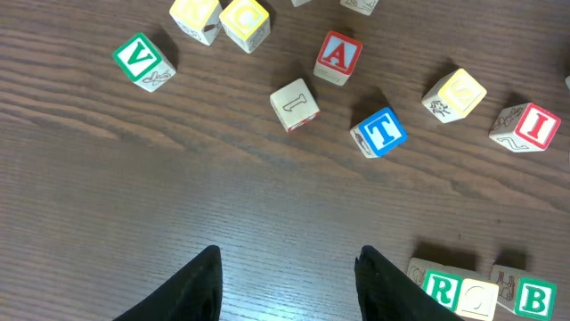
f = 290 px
Query: To slide the block @ <143, 62> away from the wooden cube @ <294, 103>, which way should I push it, left or right, from the camera's view?
Result: left
Query: Told to pick the object farther right in the photo, which should the robot choose: the wooden cube @ <294, 103> or the block @ <143, 62>?
Result: the wooden cube
